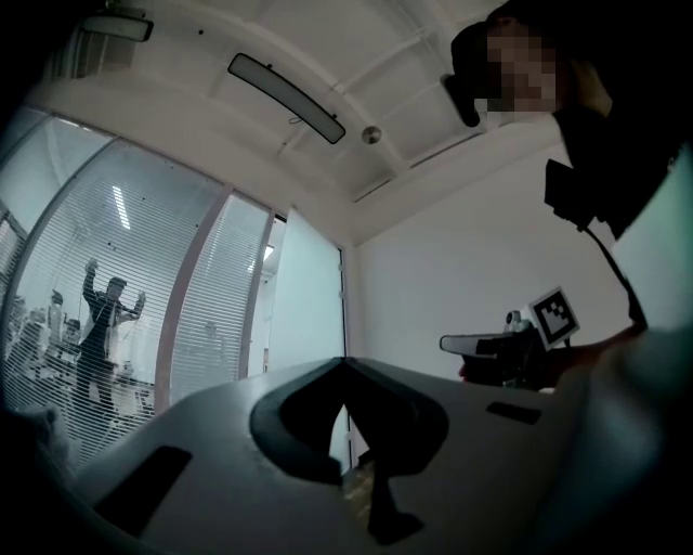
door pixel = (305, 308)
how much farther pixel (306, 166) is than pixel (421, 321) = 2.3 feet
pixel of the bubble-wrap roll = not in this picture
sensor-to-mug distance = no mug visible
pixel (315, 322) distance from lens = 3.9 feet
